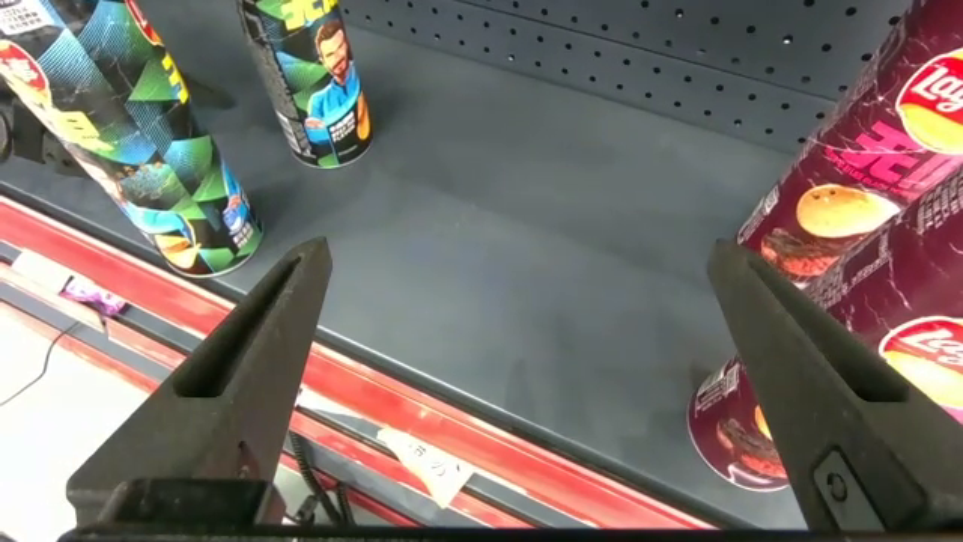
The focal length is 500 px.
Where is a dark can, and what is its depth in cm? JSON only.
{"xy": [295, 30], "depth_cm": 28.6}
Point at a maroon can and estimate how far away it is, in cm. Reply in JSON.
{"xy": [888, 167], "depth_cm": 22.4}
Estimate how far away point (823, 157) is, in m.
0.248
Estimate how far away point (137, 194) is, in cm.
26.1
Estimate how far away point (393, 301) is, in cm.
31.5
